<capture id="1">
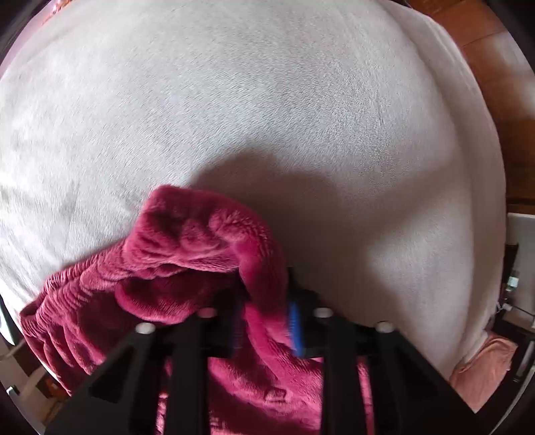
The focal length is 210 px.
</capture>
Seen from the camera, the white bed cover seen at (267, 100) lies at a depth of 4 inches.
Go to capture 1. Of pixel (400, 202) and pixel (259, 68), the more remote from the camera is pixel (400, 202).
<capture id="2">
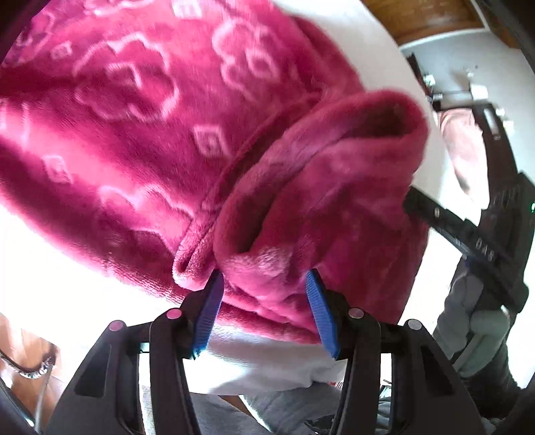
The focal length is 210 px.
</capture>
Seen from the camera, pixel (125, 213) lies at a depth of 5 inches.
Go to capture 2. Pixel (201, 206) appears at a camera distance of 5 inches.
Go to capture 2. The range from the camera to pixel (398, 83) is 12 inches.
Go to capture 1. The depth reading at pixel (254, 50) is 4 inches.
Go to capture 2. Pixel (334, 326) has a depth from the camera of 3 inches.
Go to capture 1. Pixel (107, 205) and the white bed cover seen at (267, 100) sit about 5 inches from each other.
